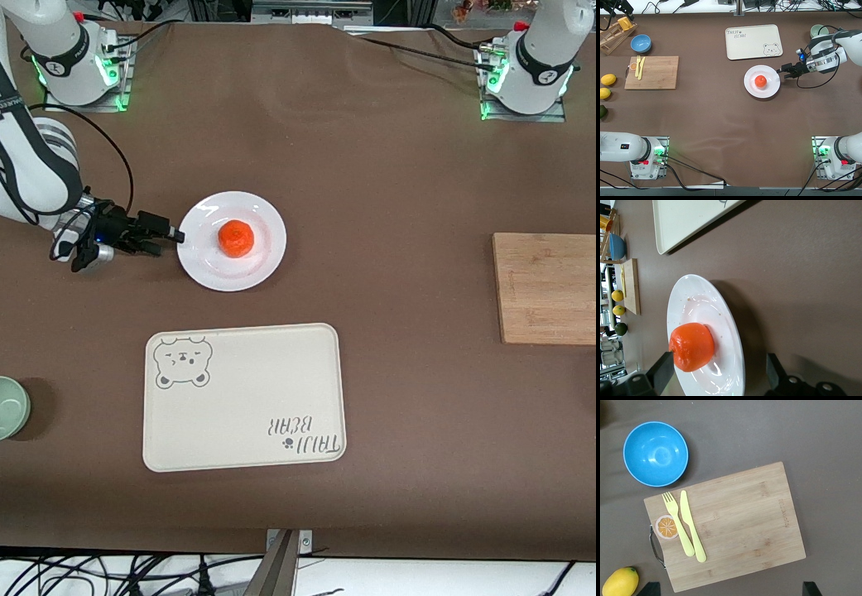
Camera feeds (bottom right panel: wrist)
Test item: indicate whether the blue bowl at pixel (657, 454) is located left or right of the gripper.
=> My answer: left.
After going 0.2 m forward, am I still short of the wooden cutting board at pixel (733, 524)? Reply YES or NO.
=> YES.
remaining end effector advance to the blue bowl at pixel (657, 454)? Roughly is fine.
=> 39 cm in the pointing direction.
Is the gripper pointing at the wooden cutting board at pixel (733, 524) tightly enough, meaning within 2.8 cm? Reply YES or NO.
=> NO.
